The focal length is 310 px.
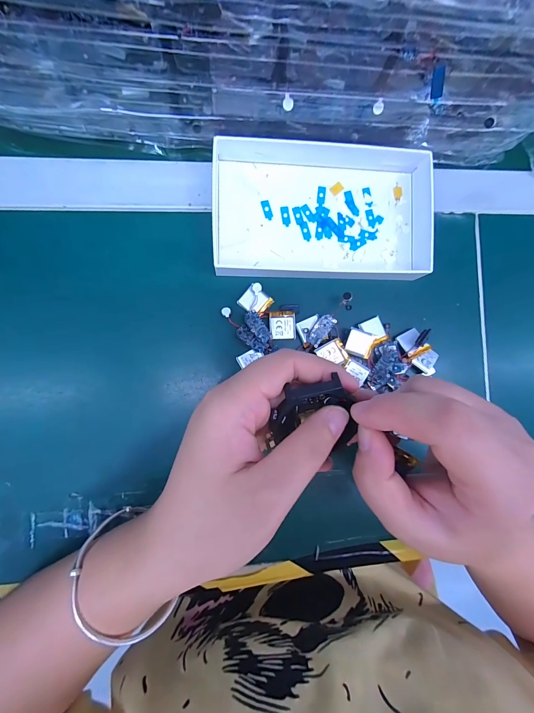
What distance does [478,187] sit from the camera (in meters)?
0.287

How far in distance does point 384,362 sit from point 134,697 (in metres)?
0.281

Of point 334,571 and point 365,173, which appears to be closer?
point 365,173

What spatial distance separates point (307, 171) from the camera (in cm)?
26.4

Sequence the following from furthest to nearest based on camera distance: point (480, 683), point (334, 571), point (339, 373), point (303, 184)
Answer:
point (334, 571) → point (303, 184) → point (480, 683) → point (339, 373)

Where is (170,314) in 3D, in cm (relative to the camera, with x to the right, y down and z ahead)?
(-15.5, -6.8, 49.9)

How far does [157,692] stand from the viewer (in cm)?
19.0

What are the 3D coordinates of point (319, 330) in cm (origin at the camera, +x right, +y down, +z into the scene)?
(4.3, -2.1, 25.5)

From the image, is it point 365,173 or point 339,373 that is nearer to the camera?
point 339,373

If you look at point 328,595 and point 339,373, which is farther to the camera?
point 328,595

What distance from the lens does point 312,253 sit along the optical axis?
0.864ft

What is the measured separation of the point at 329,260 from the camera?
265 mm

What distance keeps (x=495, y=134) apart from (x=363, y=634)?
0.398 m

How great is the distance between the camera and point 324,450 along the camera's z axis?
0.142m

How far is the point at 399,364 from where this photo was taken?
0.846ft

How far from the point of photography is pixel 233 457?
135 millimetres

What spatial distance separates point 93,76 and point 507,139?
12.69 inches

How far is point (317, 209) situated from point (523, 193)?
0.649ft

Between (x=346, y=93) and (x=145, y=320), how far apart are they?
1.257 ft

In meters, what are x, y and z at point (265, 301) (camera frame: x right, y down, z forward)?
(-0.001, -0.045, 0.257)

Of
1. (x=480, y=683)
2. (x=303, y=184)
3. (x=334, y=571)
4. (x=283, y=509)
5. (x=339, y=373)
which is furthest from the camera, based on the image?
(x=334, y=571)

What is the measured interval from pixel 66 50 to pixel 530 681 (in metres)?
0.482

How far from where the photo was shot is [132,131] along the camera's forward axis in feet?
0.793
